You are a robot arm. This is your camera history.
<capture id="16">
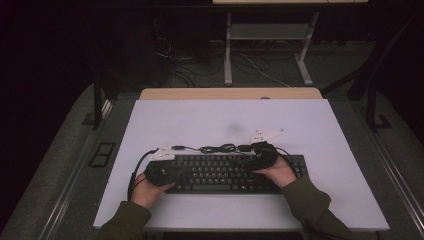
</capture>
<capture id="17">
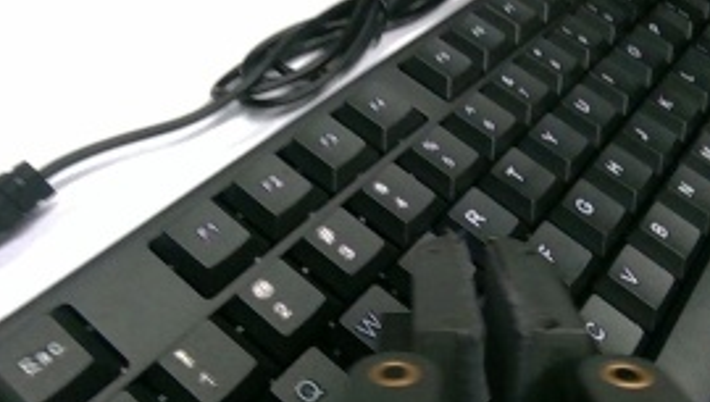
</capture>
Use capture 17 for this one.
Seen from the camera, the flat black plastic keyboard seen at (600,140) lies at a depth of 160 millimetres.
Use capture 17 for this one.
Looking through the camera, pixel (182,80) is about 186 millimetres away.
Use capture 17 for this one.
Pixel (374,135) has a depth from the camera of 151 millimetres.
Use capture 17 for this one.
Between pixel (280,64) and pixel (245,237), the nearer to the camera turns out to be pixel (245,237).
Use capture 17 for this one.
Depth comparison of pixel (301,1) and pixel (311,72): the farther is pixel (301,1).
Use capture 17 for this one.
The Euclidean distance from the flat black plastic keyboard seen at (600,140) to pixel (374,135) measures 67 millimetres.
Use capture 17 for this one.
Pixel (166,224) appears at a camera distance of 129 millimetres.
